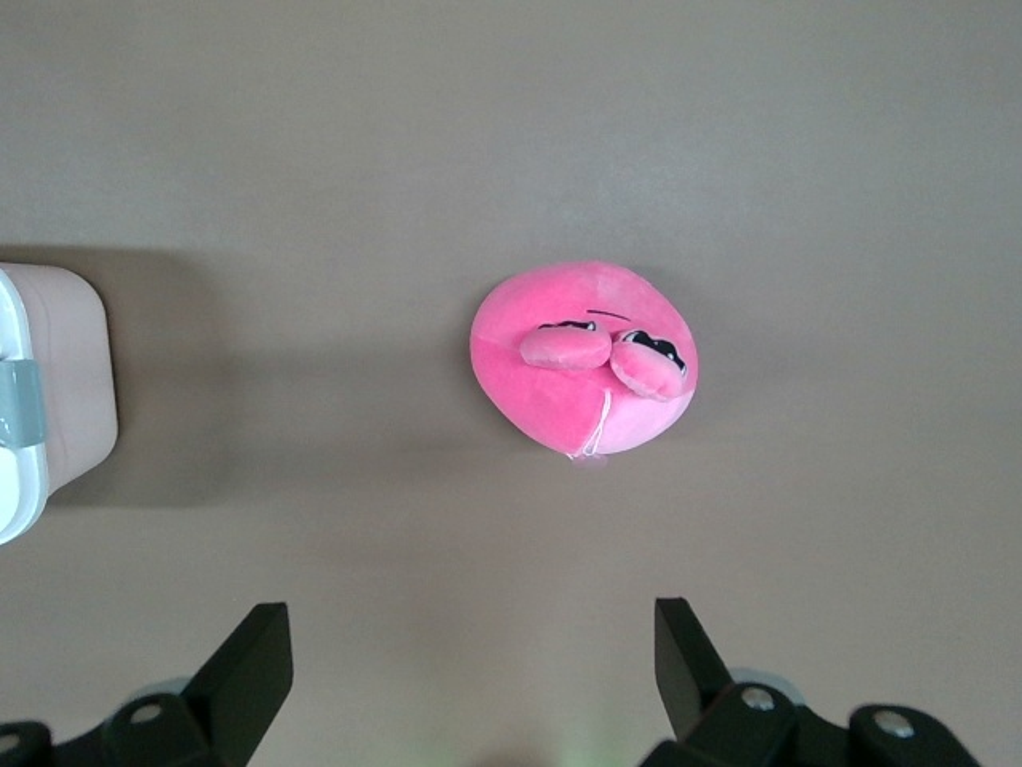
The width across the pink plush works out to 17 centimetres.
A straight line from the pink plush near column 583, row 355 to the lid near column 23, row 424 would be 42 centimetres long.
